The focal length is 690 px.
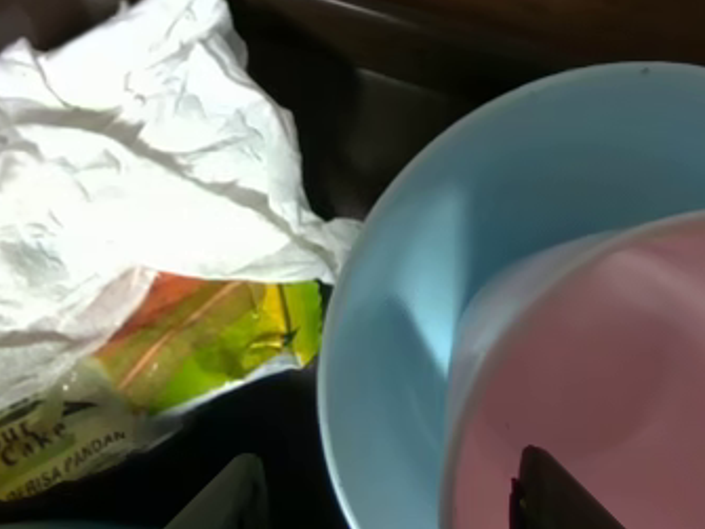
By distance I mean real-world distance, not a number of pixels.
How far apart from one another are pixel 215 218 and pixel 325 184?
0.038 metres

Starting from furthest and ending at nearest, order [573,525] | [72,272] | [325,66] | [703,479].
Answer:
[325,66], [72,272], [703,479], [573,525]

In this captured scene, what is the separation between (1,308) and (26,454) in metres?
0.040

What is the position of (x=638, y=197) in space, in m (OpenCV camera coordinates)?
(0.055, -0.013, 0.129)

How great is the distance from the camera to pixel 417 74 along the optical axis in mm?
166

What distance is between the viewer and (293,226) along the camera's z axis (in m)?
0.144

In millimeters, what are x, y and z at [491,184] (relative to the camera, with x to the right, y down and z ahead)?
(26, -15, 126)

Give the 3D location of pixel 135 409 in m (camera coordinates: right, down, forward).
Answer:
(-0.051, 0.034, 0.162)

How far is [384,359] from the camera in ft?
0.421

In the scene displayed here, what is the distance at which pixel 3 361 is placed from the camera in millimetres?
154

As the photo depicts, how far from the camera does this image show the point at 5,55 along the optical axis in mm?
151

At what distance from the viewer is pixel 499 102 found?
0.122 metres

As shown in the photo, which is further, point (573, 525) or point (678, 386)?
point (678, 386)

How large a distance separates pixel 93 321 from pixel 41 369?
0.017 m

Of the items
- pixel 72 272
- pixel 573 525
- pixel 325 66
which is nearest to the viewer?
pixel 573 525

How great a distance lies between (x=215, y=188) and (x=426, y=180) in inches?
1.75

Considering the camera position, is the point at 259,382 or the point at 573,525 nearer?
the point at 573,525

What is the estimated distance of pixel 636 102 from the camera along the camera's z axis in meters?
0.123

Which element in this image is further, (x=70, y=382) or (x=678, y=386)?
(x=70, y=382)

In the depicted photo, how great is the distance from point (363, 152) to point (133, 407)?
0.269 ft

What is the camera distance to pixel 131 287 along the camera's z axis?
0.151 m

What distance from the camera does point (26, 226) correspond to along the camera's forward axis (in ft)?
0.474
